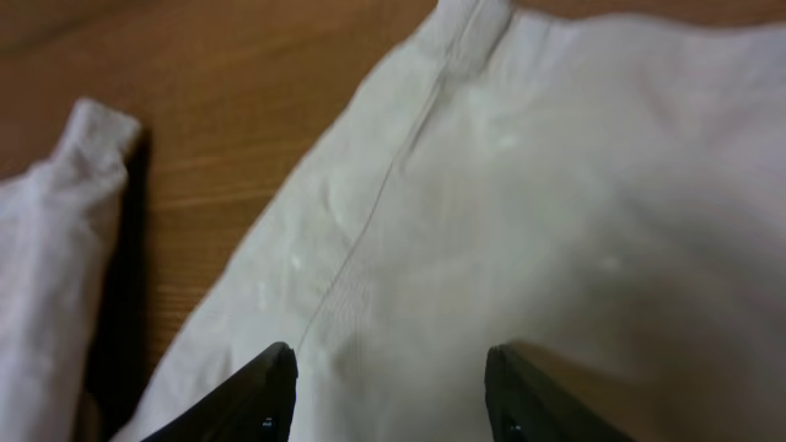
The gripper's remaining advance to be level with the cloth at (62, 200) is 10.0 cm.
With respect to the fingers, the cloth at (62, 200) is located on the left.
